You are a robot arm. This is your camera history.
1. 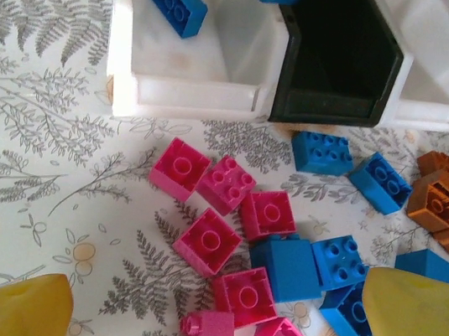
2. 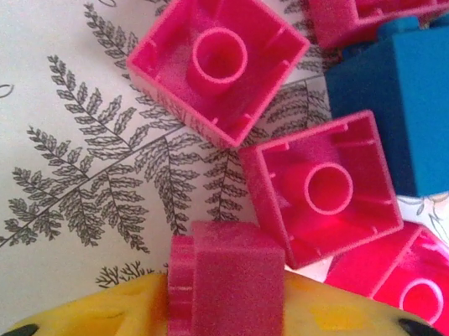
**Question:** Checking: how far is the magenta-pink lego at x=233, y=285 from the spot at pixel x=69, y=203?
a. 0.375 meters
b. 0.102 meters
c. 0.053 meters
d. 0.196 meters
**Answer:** c.

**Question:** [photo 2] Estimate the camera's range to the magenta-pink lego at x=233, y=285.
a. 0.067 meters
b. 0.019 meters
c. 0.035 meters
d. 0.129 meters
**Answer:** a.

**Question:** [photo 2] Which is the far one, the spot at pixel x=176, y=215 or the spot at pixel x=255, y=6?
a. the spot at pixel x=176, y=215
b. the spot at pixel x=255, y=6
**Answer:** a.

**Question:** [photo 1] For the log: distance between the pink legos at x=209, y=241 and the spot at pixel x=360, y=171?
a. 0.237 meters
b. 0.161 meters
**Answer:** b.

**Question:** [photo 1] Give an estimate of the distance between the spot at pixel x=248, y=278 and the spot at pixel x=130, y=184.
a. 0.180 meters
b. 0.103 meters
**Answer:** b.

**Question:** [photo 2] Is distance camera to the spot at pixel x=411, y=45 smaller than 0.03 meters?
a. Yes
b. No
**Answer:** b.

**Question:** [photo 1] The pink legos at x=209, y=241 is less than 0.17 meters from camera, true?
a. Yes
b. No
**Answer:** b.

